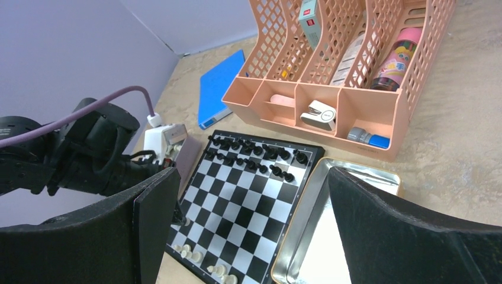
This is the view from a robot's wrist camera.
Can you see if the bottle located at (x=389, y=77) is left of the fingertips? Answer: No.
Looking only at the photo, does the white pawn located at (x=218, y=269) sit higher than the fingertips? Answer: No.
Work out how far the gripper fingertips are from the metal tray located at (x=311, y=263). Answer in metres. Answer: 0.279 m.
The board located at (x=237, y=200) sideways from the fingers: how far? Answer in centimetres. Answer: 3.2 cm to the left.
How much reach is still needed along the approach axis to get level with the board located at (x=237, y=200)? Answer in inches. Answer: 5.4 in.
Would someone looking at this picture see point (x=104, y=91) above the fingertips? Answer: Yes.
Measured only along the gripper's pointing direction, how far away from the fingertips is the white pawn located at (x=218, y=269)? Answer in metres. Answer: 0.024 m.
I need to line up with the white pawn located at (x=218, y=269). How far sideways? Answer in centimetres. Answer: 6.0 cm to the left.
